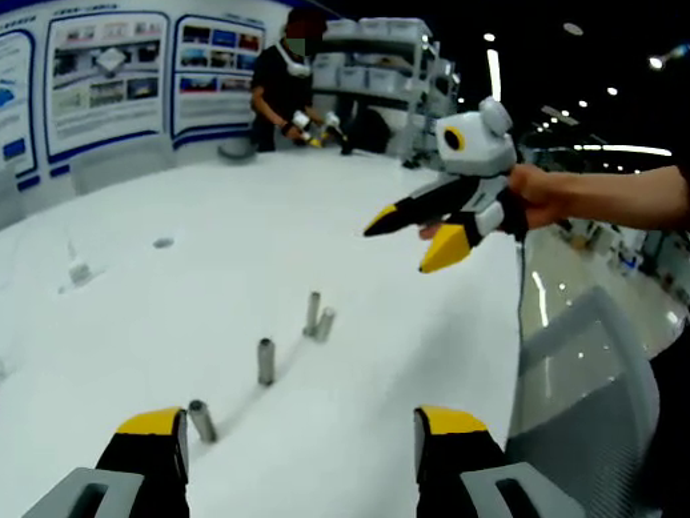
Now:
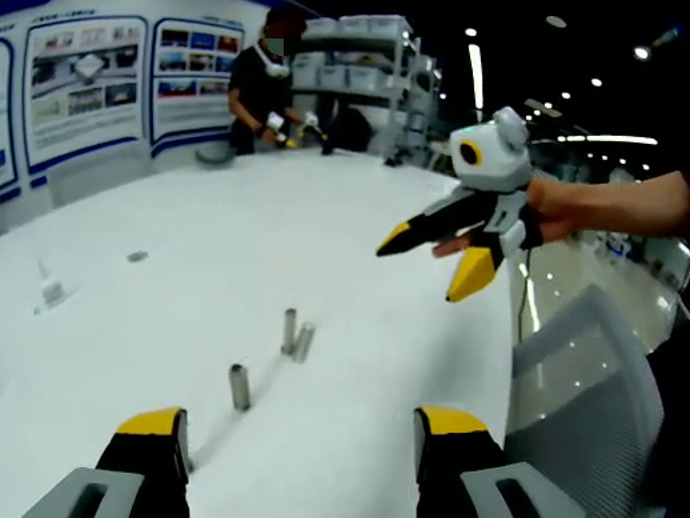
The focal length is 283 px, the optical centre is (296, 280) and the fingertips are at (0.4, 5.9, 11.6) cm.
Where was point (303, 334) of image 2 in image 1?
[323, 319]
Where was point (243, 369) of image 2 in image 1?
[271, 344]
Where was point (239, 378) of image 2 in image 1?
[266, 353]
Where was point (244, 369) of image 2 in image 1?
[272, 344]
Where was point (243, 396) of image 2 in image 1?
[267, 371]
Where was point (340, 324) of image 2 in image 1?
[358, 310]
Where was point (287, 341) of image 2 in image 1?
[309, 323]
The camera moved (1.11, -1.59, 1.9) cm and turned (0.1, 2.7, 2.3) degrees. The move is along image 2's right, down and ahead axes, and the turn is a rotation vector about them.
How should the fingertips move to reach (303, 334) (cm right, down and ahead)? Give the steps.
In image 1: (323, 319)
Lens distortion: too large to triangulate
Depth by eye ~ 31.9 cm
Right of the camera ~ 0.8 cm
Down from the camera ~ 6.3 cm
From the fingertips = (right, down, depth) - fingertips = (0.8, 6.3, 31.9) - (0.4, 5.9, 11.6) = (0.4, 0.4, 20.3) cm
Between the fingers? no
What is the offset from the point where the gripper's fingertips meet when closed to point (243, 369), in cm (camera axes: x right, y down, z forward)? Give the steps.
In image 1: (271, 344)
Lens distortion: too large to triangulate
Depth by eye ~ 21.3 cm
Right of the camera ~ -4.2 cm
Down from the camera ~ 7.1 cm
From the fingertips = (right, down, depth) - fingertips = (-4.2, 7.1, 21.3) - (0.4, 5.9, 11.6) = (-4.6, 1.2, 9.7) cm
Between the fingers? no
